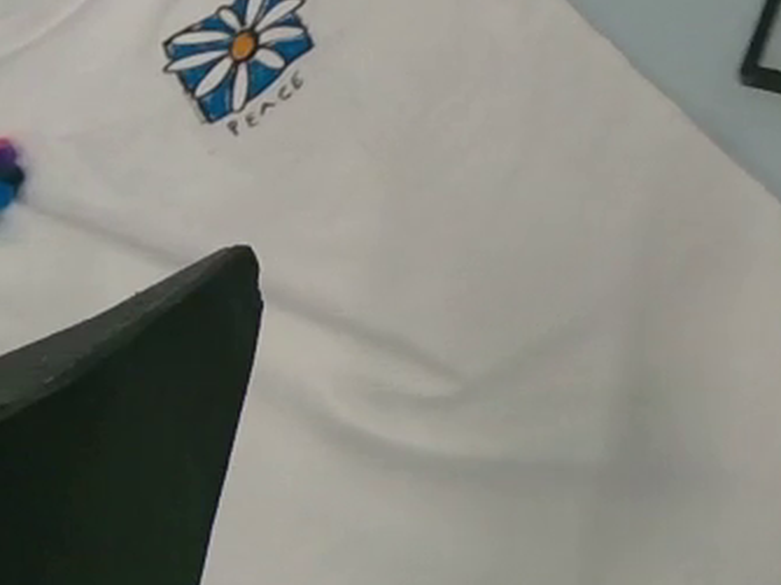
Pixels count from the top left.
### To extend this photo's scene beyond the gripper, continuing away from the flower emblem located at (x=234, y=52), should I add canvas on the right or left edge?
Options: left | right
right

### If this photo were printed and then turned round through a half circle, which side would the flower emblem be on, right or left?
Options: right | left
right

